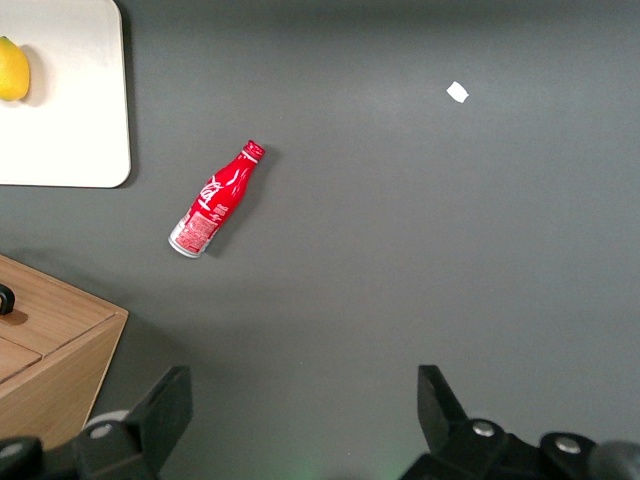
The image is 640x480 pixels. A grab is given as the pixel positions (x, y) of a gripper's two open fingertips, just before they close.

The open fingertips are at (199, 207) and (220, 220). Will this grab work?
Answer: No

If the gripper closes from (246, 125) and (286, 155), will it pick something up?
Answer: No

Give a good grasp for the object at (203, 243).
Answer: [[201, 183], [240, 214]]

